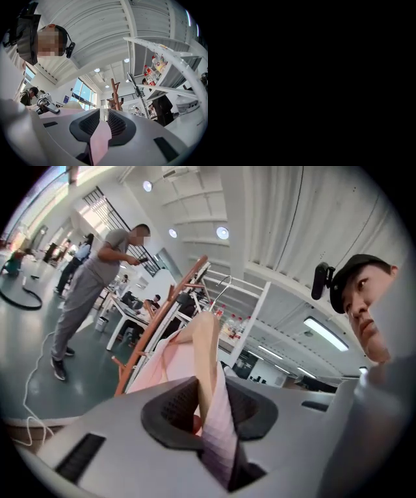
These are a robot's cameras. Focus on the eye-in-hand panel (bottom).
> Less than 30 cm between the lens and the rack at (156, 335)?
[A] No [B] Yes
A
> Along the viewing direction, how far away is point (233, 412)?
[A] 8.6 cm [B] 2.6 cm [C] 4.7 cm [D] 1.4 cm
A
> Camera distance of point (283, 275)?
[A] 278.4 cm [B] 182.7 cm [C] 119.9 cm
C
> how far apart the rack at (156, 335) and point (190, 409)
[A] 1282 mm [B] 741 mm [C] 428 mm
B
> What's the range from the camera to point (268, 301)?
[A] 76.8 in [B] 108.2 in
A
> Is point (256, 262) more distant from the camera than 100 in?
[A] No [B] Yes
A
